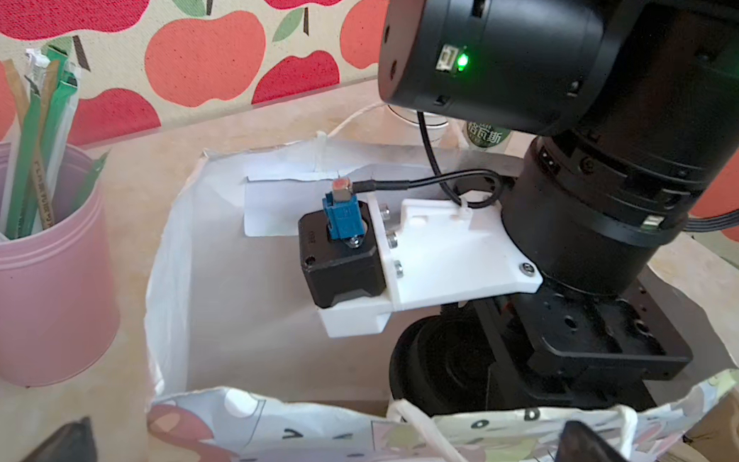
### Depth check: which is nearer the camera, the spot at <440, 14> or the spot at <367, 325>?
Pretty sure it's the spot at <440, 14>.

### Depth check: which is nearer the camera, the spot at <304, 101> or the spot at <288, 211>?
Pretty sure it's the spot at <288, 211>.

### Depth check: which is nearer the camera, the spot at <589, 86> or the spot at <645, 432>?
Pretty sure it's the spot at <589, 86>.

